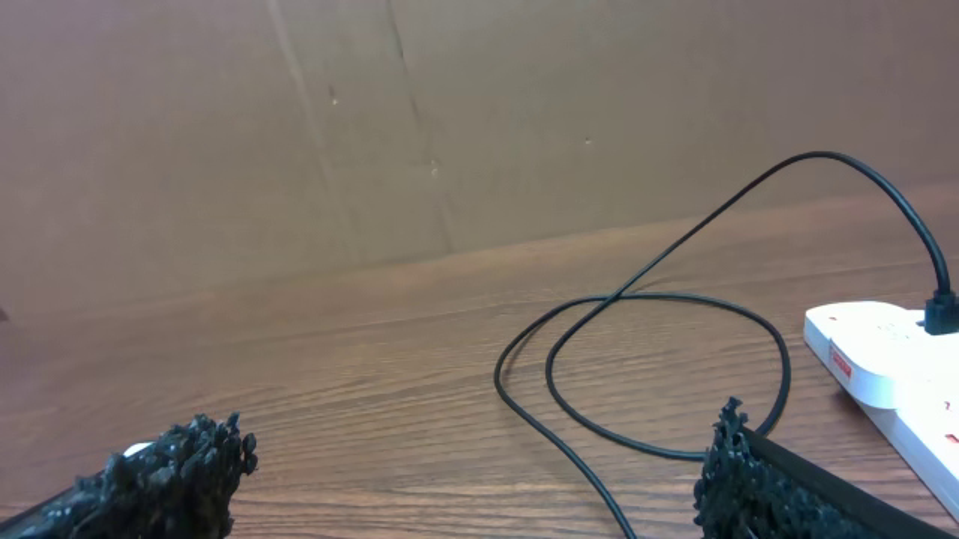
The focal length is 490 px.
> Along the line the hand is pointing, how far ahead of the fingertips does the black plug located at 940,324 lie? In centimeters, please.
15.0 cm or so.
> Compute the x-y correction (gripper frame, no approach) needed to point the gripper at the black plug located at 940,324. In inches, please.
Move the gripper 9.7 in right and 2.5 in down.
